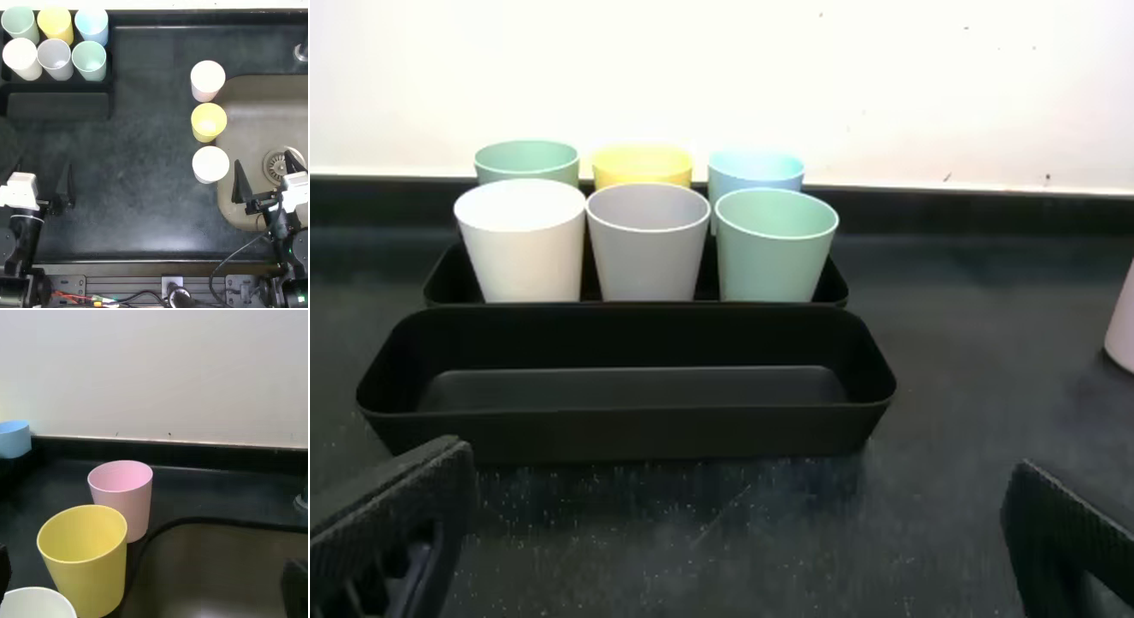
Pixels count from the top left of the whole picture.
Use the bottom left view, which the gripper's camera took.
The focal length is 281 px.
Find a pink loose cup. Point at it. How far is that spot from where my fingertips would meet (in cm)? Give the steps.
Where the fingertips would meet: at (145, 566), depth ~ 9.7 cm
Pink loose cup: at (121, 498), depth ~ 30.0 cm
Forward = object depth - fingertip depth = 30.0 - 9.7 = 20.3 cm
Right of the fingertips ~ -2.6 cm
Down from the fingertips ~ 0.0 cm
Total distance = sqrt(forward**2 + right**2 + down**2) = sqrt(20.3**2 + (-2.6)**2 + 0.0**2) = 20.5 cm
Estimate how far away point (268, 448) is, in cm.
47.1
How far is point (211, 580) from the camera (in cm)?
31.3
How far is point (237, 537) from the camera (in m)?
0.377
